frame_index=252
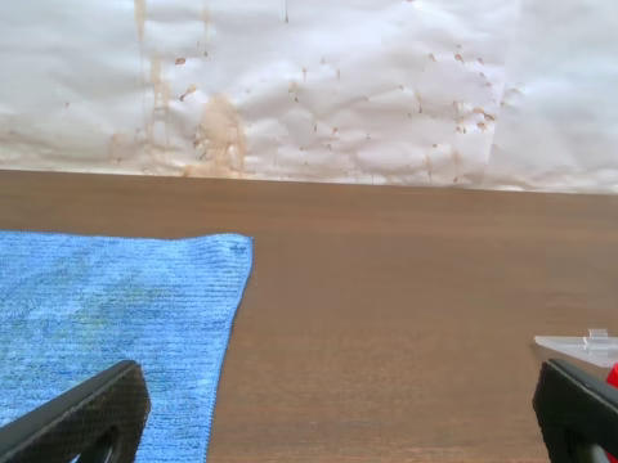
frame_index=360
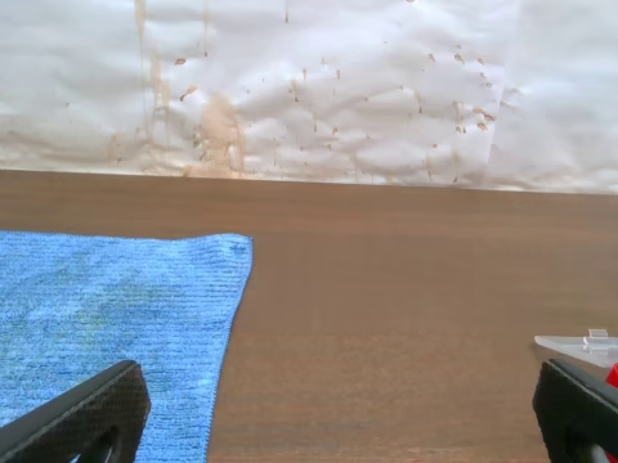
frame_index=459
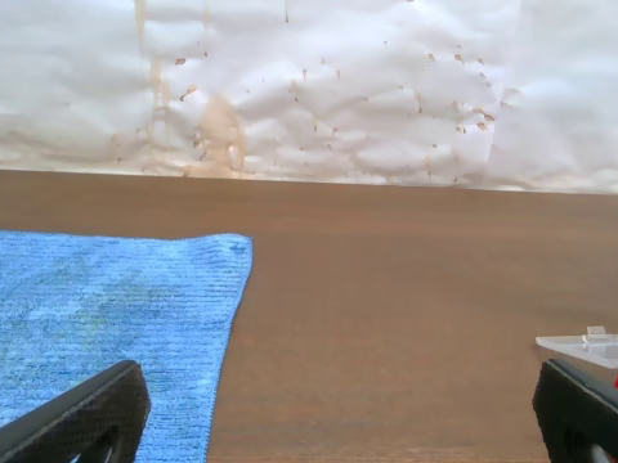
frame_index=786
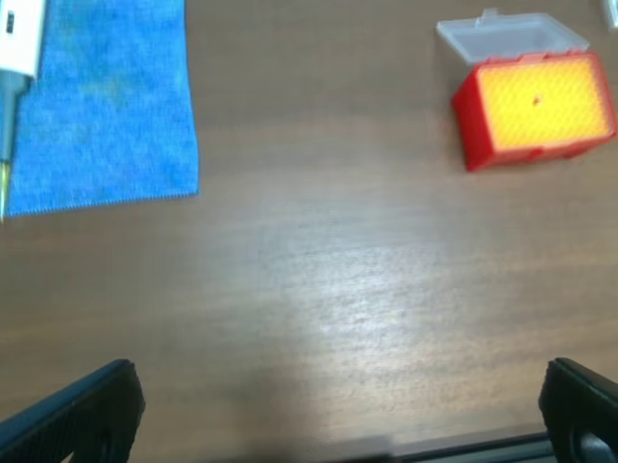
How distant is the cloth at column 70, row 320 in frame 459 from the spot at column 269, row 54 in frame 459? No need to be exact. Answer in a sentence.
As the crow flies, the spot at column 269, row 54 in frame 459 to the cloth at column 70, row 320 in frame 459 is 0.39m.

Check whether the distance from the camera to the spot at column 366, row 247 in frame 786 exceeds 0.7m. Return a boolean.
False

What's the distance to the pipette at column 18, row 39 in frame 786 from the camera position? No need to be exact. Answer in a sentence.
Seen from the camera, the pipette at column 18, row 39 in frame 786 lies at a depth of 0.39m.

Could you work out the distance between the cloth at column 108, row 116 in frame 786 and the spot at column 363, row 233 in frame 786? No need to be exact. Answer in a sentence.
Between the cloth at column 108, row 116 in frame 786 and the spot at column 363, row 233 in frame 786, the distance is 0.26m.

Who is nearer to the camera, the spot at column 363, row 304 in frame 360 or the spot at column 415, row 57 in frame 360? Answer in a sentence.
From the camera's viewpoint, the closer of the spot at column 363, row 304 in frame 360 and the spot at column 415, row 57 in frame 360 is the spot at column 363, row 304 in frame 360.

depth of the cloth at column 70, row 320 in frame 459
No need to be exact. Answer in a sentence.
Relative to the camera, the cloth at column 70, row 320 in frame 459 sits at a depth of 0.35m.

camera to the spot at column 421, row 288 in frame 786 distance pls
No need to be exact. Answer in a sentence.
Seen from the camera, the spot at column 421, row 288 in frame 786 lies at a depth of 0.39m.

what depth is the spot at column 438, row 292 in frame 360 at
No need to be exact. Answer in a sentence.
The estimated depth of the spot at column 438, row 292 in frame 360 from the camera is 0.40m.

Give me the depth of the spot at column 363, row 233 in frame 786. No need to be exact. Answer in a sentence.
The spot at column 363, row 233 in frame 786 lies at roughly 0.39m from the camera.

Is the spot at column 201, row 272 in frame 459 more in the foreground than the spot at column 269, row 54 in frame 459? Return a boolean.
True

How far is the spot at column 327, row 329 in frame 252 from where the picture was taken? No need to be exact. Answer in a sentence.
Measured from the camera, the spot at column 327, row 329 in frame 252 is 0.36m away.

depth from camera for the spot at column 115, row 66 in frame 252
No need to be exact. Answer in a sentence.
Looking through the camera, the spot at column 115, row 66 in frame 252 is about 0.56m away.

